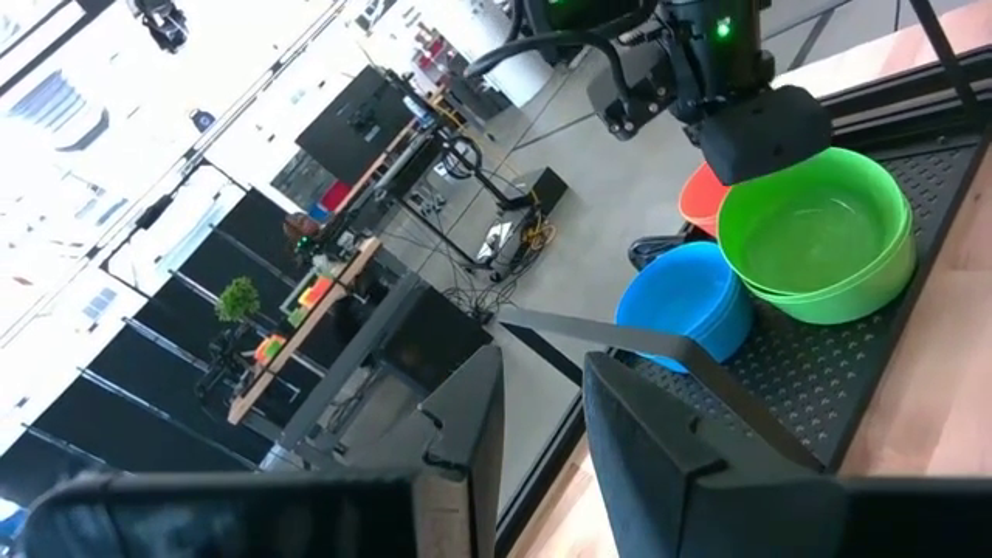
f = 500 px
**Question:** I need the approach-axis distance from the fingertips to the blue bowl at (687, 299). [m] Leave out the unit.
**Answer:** 0.363

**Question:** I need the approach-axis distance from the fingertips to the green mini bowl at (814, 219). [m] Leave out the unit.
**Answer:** 0.315

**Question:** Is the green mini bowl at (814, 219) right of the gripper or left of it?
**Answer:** right

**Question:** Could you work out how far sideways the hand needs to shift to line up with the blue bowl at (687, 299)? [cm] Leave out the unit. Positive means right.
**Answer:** +17.3

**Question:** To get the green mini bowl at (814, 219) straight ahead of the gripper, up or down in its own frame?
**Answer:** down

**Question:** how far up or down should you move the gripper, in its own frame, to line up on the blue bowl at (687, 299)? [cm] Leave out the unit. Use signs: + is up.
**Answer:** -12.8

